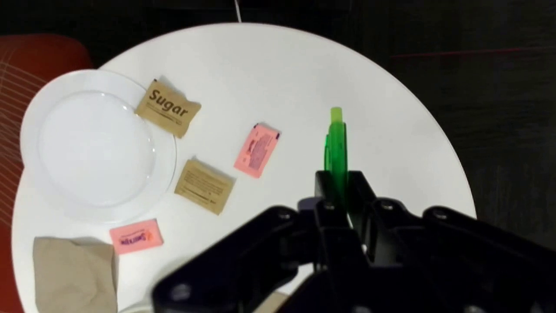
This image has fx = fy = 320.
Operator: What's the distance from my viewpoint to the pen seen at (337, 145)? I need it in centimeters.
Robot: 17 centimeters.
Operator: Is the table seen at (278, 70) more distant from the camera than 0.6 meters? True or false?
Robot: False.
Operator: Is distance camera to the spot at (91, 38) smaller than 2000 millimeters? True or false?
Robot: True.
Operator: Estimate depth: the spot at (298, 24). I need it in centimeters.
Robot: 104 centimeters.
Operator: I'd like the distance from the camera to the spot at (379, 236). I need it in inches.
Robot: 5 inches.
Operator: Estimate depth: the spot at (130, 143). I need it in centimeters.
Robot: 38 centimeters.
